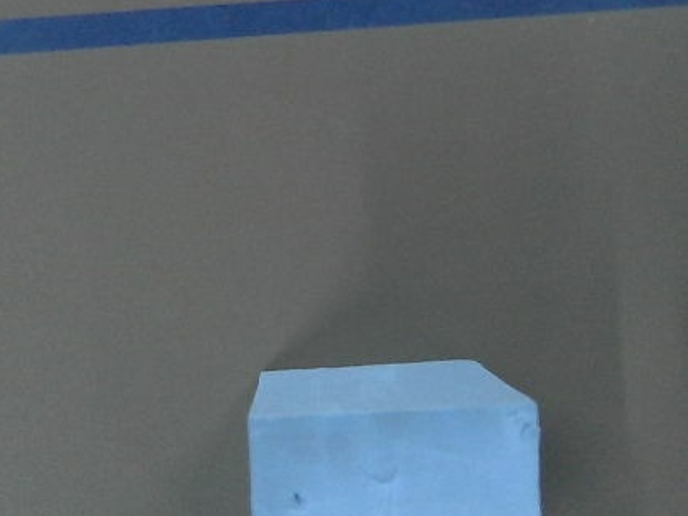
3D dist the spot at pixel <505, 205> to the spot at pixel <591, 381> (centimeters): 5.6
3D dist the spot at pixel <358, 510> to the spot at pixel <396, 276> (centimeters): 7.8
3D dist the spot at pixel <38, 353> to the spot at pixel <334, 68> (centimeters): 11.8
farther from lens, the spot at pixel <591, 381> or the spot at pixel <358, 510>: spot at pixel <591, 381>
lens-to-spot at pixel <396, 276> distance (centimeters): 22.1
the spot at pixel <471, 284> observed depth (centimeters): 22.3
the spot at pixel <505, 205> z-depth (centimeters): 22.3
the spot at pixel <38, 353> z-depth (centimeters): 21.5
